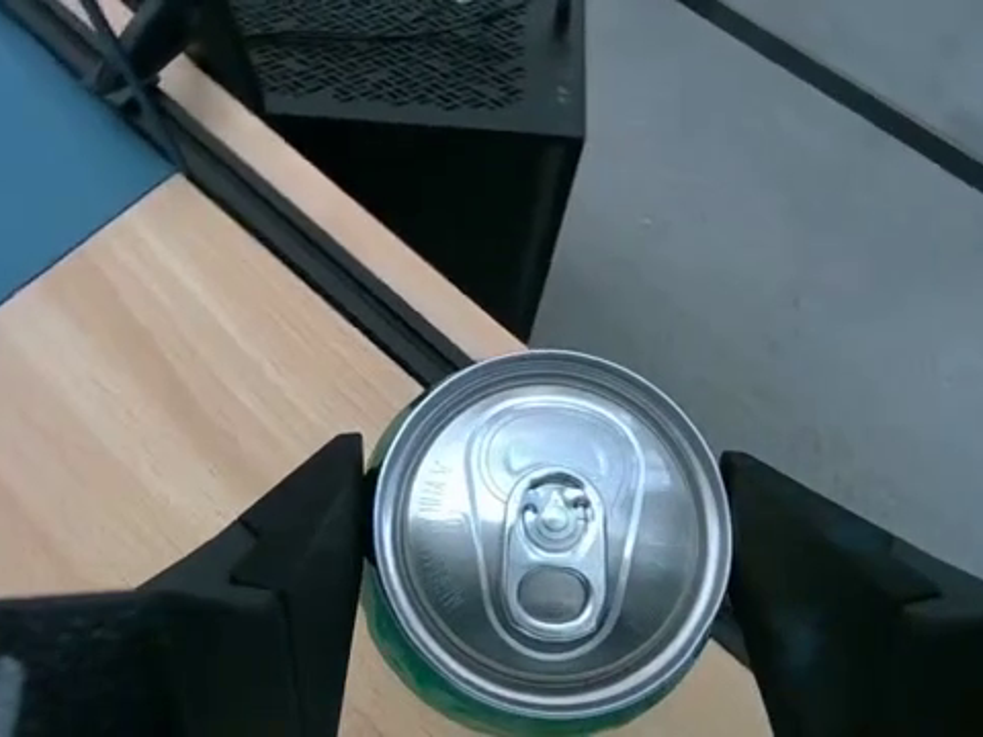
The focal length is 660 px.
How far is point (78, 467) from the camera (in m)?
0.192
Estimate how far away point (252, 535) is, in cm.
7.3
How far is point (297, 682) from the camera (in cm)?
7.2
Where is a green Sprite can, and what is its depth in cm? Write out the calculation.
Position in the image: (551, 518)
Edge pixels: (373, 531), (731, 556)
Apparent size = √((731 − 373)² + (556 − 531)²) = 359 px
Physical size ≈ 4.9 cm
Depth = focal length × physical size / apparent size = 660 × 4.9 / 359 = 9.0 cm
